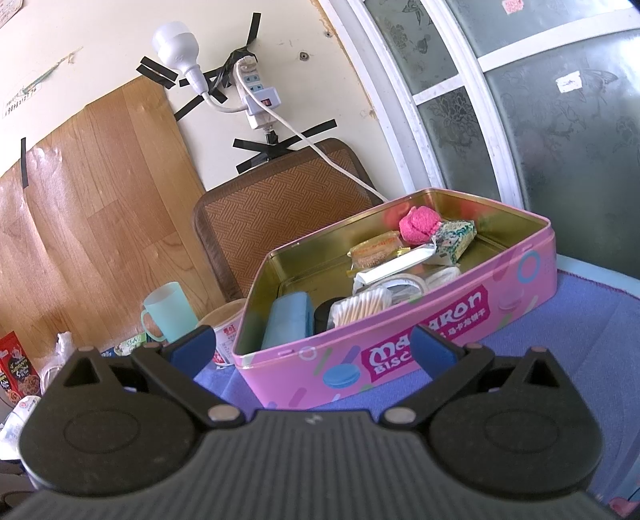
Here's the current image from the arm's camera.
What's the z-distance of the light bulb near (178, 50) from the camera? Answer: around 40.8cm
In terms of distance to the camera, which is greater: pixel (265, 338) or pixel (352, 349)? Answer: pixel (265, 338)
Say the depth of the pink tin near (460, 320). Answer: around 20.6cm
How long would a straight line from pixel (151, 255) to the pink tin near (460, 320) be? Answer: around 57.9cm
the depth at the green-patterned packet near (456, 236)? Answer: around 35.5cm
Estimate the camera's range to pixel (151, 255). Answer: around 56.2cm
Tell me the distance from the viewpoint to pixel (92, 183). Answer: around 49.2cm
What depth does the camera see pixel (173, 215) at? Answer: around 55.9cm
